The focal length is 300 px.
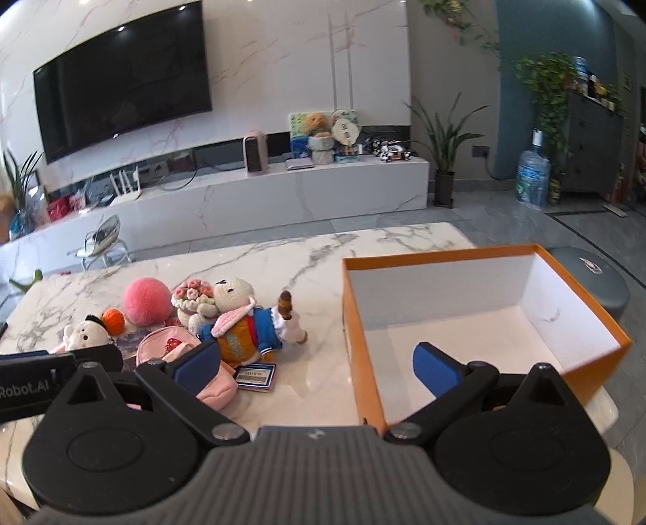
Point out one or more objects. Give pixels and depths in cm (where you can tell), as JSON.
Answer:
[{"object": "small card", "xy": [256, 376], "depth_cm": 34.1}, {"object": "crocheted rabbit doll", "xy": [242, 327], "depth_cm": 34.5}, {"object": "grey stool", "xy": [594, 283]}, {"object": "pink pompom", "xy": [147, 301], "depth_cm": 39.3}, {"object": "white plush dog", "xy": [85, 335], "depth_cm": 32.6}, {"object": "empty orange box", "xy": [363, 364]}]

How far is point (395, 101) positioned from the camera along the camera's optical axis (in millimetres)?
1626

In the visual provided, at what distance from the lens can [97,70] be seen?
3.502 feet

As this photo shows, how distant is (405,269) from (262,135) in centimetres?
138.3

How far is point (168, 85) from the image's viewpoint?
1256mm

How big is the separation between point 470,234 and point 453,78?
110.2cm

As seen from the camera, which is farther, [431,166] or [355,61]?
[431,166]

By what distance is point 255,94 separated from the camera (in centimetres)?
148.1

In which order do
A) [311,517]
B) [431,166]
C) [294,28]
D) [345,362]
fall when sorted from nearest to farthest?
[311,517] < [345,362] < [294,28] < [431,166]

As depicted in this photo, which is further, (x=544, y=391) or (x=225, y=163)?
(x=225, y=163)

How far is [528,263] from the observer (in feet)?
1.200

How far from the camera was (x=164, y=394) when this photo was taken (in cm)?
6.9

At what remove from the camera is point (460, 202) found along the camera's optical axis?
1852 mm

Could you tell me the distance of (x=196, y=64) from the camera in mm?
1227

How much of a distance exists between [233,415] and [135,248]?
1.628m

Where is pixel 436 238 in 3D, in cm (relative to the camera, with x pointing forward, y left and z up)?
(61.3, -25.2, 7.2)

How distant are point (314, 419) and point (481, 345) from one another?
9.35 inches

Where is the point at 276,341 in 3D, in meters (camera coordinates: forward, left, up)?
(0.345, 0.049, -0.081)
